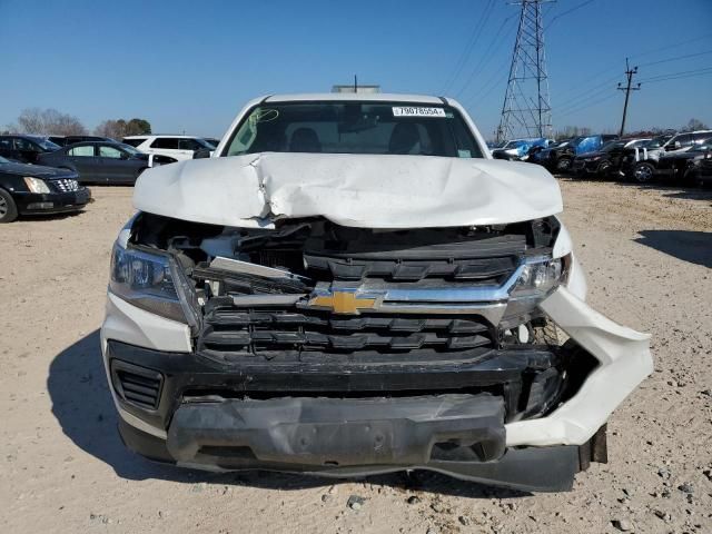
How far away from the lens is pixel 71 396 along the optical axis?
3.55m

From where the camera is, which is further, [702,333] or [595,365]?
[702,333]

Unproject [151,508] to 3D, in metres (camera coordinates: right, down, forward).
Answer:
(-0.91, 1.08, 2.50)

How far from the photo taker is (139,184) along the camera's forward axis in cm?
238

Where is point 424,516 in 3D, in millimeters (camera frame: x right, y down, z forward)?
(296, 1080, 2438)

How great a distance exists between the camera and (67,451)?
2.95 meters

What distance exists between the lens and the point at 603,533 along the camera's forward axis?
7.59ft

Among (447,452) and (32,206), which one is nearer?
(447,452)

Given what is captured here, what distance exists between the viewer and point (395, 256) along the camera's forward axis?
2092 millimetres

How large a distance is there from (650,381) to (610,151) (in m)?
20.7

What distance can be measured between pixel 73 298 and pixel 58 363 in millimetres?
1801

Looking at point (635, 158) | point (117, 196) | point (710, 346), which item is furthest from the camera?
point (635, 158)

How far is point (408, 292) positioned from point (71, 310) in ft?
14.2

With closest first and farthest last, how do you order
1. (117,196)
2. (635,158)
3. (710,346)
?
(710,346) → (117,196) → (635,158)

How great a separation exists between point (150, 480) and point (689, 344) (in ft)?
12.7

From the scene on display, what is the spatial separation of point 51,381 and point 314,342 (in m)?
2.59

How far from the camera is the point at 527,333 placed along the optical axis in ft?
7.43

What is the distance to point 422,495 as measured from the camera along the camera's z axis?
258 centimetres

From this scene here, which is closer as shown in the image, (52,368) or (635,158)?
(52,368)

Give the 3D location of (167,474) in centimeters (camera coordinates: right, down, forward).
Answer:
(-93, 102, 277)

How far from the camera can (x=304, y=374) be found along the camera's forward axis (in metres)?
1.99

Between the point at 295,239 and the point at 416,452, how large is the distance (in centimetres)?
95

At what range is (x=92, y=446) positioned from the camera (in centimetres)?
300
